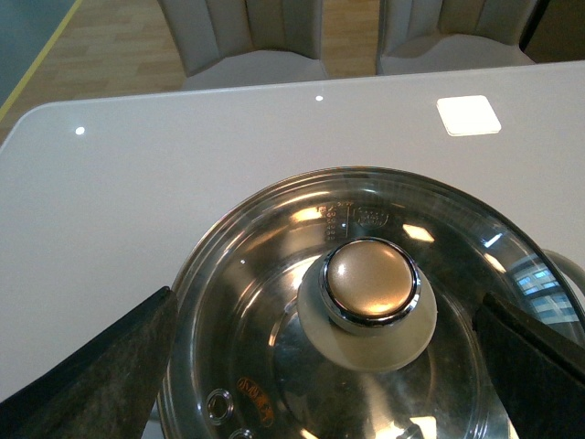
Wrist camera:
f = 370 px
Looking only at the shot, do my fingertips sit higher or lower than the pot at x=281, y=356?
higher
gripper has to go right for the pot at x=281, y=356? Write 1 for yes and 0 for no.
0
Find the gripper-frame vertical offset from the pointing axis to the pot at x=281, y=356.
down by 17.7cm
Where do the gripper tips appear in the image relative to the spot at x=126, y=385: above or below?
above
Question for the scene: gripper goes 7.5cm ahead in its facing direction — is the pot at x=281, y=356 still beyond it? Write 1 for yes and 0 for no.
1
